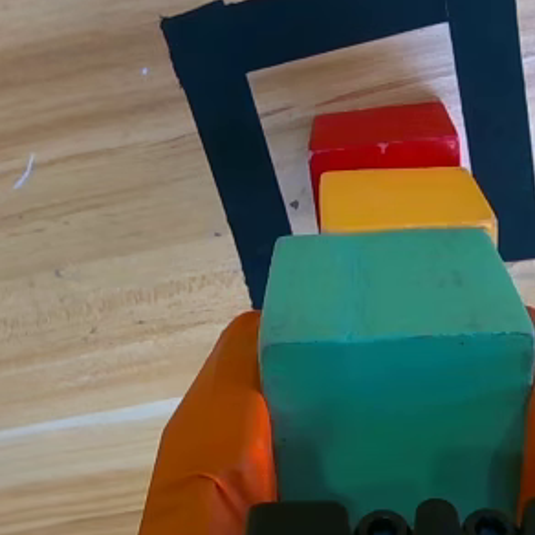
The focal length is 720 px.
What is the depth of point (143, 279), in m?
0.251
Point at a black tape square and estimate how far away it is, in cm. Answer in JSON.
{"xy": [482, 68], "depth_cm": 21.8}
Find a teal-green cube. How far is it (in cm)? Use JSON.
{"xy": [394, 352], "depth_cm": 11.1}
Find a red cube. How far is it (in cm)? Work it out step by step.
Pixel: (382, 134)
Opposite edges: (309, 163), (452, 122)
Apparent size = sqrt((452 - 309)^2 + (163 - 122)^2) = 149 px
Actual size: about 4.1 cm
Depth = focal length * actual size / apparent size = 720 * 4.1 / 149 = 19.8 cm
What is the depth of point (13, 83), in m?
0.220
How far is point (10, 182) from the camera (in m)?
0.235
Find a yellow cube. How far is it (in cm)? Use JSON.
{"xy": [403, 198], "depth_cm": 16.2}
